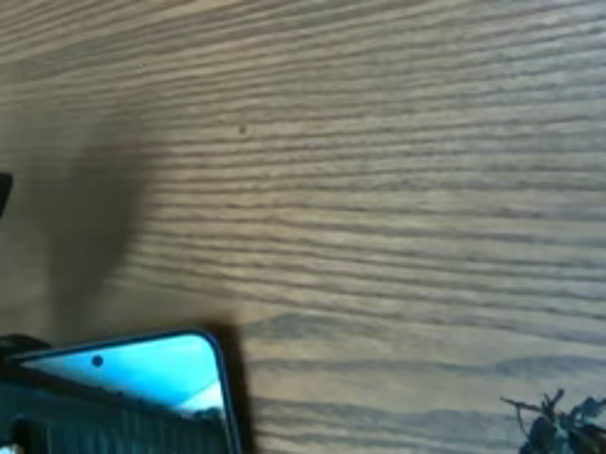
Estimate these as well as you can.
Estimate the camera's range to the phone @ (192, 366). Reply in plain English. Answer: The range from the camera to the phone @ (192, 366) is 25.4 cm.
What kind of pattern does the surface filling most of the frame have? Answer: It has a wood grain pattern of dark, wavy lines running roughly across the frame.
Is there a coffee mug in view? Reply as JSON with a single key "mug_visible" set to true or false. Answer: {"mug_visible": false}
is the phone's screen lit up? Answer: Yes, the phone's screen is lit.
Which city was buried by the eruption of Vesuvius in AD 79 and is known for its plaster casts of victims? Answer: That city was Pompeii.
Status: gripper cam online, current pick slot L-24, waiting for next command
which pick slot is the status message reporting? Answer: The status message reports pick slot L-24.
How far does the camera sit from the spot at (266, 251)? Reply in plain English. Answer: The depth at the spot at (266, 251) is 24.6 cm.
